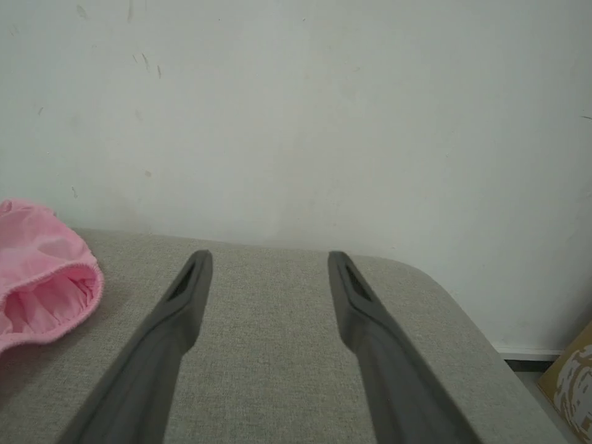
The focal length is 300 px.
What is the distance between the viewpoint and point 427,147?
1.588 feet

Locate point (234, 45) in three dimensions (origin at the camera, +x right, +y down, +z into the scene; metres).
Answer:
(-0.082, -0.235, 0.396)

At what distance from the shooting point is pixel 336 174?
49.4cm

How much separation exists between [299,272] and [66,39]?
0.432m

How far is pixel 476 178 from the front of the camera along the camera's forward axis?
515 millimetres

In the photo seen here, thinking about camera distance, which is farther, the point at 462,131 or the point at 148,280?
the point at 462,131

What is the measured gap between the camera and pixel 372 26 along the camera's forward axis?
1.319ft

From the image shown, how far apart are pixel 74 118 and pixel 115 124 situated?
6.1 centimetres

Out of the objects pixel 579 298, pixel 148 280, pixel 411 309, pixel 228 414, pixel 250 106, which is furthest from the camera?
pixel 579 298

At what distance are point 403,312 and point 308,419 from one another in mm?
171

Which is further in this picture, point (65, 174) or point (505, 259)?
point (505, 259)

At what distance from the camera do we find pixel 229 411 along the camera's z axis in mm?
197

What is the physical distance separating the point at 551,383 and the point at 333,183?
69.0cm

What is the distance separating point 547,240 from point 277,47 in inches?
22.99

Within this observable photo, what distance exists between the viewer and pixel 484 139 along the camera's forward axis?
486 millimetres

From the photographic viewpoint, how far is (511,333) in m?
0.692

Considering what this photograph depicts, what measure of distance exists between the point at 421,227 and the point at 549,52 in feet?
1.007

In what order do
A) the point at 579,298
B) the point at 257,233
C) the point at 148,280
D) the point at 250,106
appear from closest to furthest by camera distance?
the point at 148,280
the point at 250,106
the point at 257,233
the point at 579,298

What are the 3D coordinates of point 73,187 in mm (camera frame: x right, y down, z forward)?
(-370, -58, 472)

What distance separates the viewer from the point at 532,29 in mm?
423

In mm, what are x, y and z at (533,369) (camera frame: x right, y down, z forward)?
(563, 350, 743)

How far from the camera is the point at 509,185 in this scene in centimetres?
52.6
